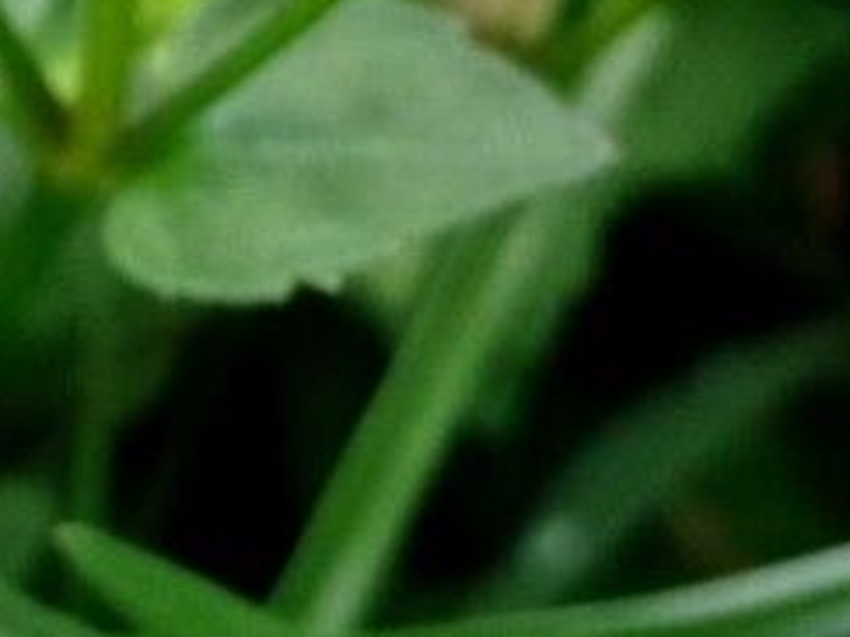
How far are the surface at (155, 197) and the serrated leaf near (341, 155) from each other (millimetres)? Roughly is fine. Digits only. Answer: 6
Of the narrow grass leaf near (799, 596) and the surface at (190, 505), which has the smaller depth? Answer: narrow grass leaf near (799, 596)
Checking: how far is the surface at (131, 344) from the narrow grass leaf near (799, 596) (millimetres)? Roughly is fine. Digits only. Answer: 28
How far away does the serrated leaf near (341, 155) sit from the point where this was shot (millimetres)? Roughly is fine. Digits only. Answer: 147
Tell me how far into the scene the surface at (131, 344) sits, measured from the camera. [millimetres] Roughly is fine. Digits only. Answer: 163
